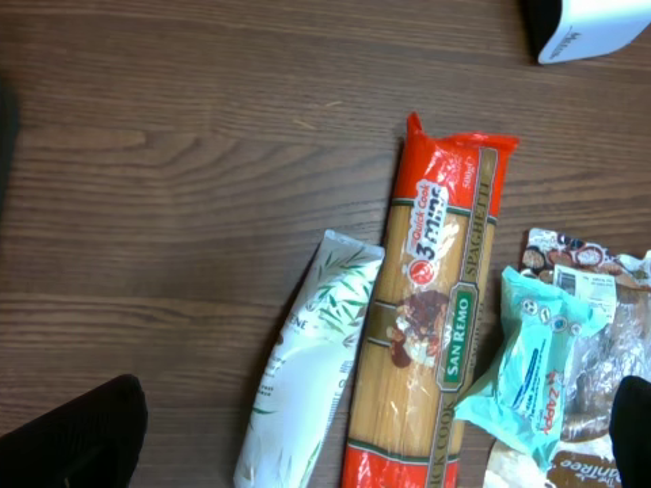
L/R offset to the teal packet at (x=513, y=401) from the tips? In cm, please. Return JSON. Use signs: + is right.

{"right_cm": 10}

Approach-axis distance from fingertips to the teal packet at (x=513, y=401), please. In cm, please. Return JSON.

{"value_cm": 16}

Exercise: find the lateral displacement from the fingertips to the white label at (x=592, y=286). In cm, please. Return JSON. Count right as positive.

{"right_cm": 18}

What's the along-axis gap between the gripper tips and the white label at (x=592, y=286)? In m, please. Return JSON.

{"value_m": 0.23}

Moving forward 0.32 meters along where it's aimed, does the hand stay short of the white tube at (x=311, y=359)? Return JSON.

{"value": false}

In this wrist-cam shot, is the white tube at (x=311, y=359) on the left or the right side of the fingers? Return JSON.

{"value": "left"}

